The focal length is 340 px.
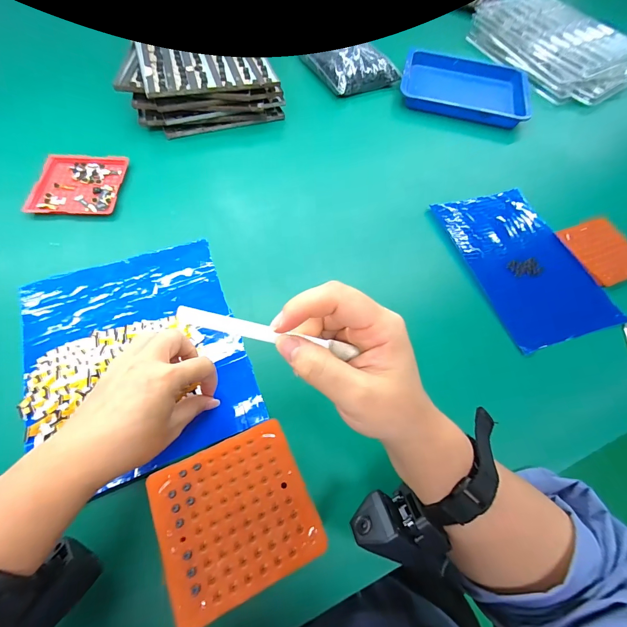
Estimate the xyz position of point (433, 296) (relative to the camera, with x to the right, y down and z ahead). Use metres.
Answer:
(0.142, -0.021, 0.399)

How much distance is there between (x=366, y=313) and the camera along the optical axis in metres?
0.178

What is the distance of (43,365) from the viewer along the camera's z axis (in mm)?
312

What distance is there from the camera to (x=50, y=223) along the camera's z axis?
1.321 ft

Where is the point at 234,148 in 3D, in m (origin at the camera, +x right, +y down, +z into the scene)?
(-0.114, -0.238, 0.485)

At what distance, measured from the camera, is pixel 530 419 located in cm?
35.2

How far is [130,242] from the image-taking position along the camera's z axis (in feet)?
1.297

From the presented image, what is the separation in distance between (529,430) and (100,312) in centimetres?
46.4

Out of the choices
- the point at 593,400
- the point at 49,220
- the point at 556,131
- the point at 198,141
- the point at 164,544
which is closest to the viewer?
the point at 164,544

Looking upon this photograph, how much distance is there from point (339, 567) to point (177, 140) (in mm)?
538

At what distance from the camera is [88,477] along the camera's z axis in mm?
200

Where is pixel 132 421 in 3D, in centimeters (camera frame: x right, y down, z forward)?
(-11.9, 7.0, 21.9)

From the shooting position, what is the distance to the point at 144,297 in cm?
35.8

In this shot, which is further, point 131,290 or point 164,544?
point 131,290

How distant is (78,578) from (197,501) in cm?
10.3

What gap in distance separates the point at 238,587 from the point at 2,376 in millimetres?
287

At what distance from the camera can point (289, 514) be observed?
0.675 ft

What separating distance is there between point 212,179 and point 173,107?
0.122 meters

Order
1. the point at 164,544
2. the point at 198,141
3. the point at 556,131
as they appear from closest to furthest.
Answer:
the point at 164,544
the point at 198,141
the point at 556,131

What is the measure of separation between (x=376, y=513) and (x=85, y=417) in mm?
201

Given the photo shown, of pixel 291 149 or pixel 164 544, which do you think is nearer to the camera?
pixel 164 544

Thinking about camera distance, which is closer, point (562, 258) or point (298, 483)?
point (298, 483)

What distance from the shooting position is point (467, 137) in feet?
1.913
